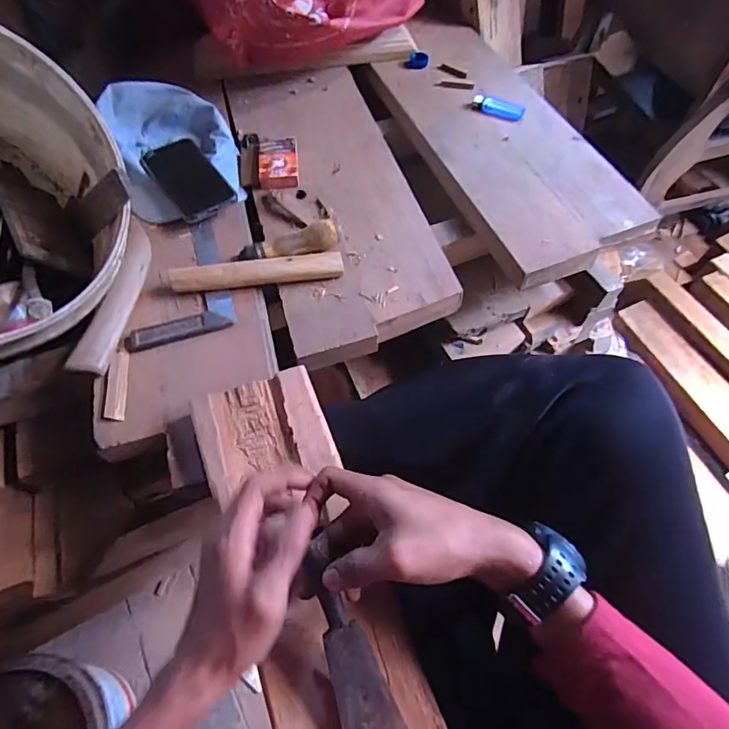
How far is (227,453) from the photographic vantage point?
1.464ft

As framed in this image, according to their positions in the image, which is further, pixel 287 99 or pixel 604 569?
pixel 287 99

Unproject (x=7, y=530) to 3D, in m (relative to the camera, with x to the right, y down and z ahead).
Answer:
(-0.438, 0.204, 0.585)

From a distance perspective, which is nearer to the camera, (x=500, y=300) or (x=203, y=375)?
(x=203, y=375)

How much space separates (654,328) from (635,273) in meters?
0.235

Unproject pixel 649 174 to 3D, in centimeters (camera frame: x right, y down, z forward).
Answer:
(75.7, -50.3, 126.6)

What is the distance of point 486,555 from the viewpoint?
304 mm

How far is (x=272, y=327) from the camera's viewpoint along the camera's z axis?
574mm

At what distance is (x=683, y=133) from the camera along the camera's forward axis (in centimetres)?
116.9

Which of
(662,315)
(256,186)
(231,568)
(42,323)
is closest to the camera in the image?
(231,568)

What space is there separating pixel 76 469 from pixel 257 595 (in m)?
0.399

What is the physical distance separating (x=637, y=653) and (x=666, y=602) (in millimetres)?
53

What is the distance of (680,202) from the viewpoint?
152.4cm

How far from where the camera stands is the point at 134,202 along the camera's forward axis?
0.633m

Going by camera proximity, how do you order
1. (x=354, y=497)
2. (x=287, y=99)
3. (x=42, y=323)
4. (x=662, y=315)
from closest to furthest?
(x=354, y=497) → (x=42, y=323) → (x=287, y=99) → (x=662, y=315)

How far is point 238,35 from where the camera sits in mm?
700

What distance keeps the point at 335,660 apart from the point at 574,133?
75.5 cm

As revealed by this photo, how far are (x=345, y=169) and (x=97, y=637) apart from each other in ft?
3.346

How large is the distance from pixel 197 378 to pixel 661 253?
154.2 cm

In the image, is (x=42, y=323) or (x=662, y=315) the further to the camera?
(x=662, y=315)

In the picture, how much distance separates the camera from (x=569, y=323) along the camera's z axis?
2.420 ft

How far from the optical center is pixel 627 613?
0.318 meters

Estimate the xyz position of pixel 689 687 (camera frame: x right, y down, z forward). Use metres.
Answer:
(0.198, 0.197, 0.290)
